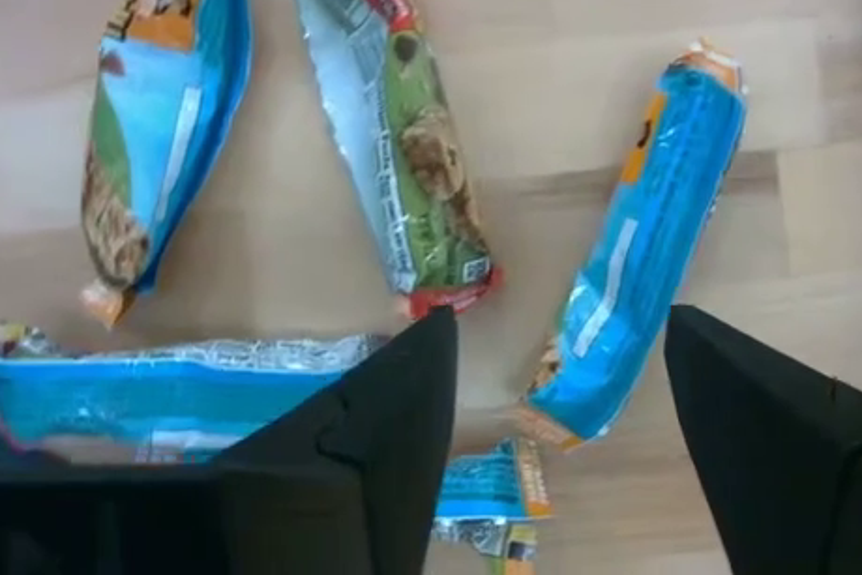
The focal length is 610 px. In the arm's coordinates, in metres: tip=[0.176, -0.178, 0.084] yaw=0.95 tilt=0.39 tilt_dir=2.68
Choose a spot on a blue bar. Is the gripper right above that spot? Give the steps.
Blue bar: at (643, 266)
Going straight down, the gripper lands at: (569, 303)
Error right in the picture ≈ 0.022 m
Error up in the picture ≈ 0.012 m
Picture right, in the arm's axes = (cos(yaw), sin(yaw)) = (cos(0.95), sin(0.95)) = (0.582, 0.813)
Picture up, in the arm's axes = (-sin(yaw), cos(yaw)) = (-0.813, 0.582)
Move = error right × picture right + error up × picture up = 0.022 × (0.582, 0.813) + 0.012 × (-0.813, 0.582) = (0.003, 0.025) m
New position = tip + move = (0.176, -0.178) + (0.003, 0.025) = (0.179, -0.153) m
Distance to move = √(0.003² + 0.025²) = 0.025 m
Lined up (within 0.02 m)? 0.025 ≥ 0.02, so no
